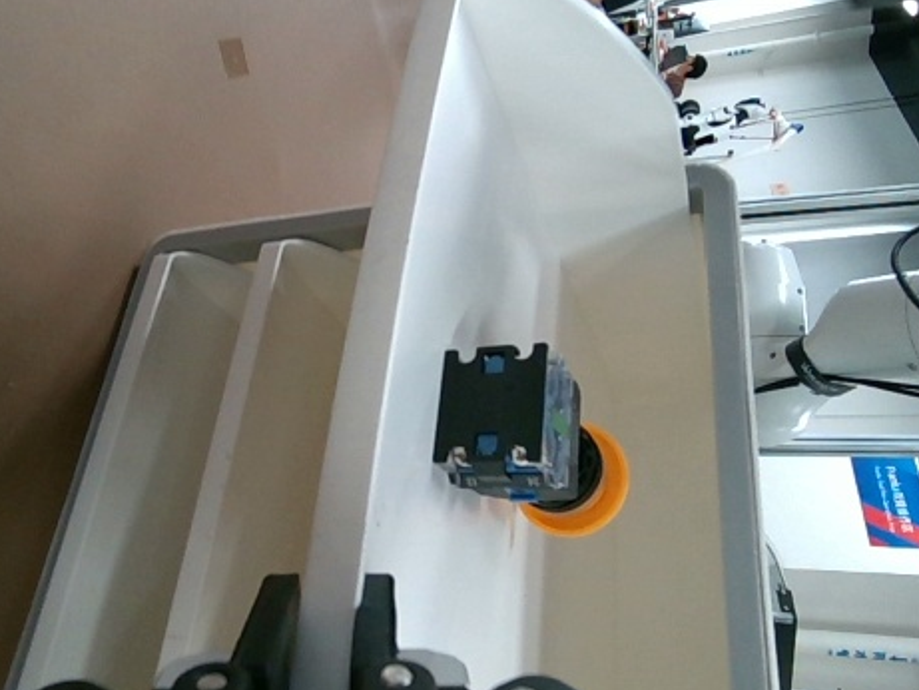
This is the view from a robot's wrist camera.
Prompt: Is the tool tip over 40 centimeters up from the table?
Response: no

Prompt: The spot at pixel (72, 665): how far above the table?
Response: Its height is 1.6 centimeters.

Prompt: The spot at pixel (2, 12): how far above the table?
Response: It's 0.0 centimeters up.

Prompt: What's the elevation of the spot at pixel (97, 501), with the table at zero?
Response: Its height is 1.7 centimeters.

